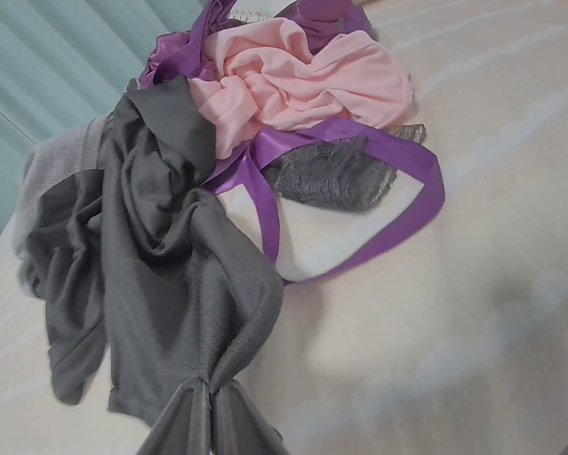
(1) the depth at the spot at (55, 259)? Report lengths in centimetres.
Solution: 18.1 cm
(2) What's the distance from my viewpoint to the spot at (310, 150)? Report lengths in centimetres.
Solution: 17.8 cm
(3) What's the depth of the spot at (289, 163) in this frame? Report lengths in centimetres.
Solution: 18.0 cm
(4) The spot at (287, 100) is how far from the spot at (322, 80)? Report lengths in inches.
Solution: 1.3 in
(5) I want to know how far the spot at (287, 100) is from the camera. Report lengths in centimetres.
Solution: 20.3 cm
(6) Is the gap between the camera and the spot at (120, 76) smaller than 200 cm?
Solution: Yes
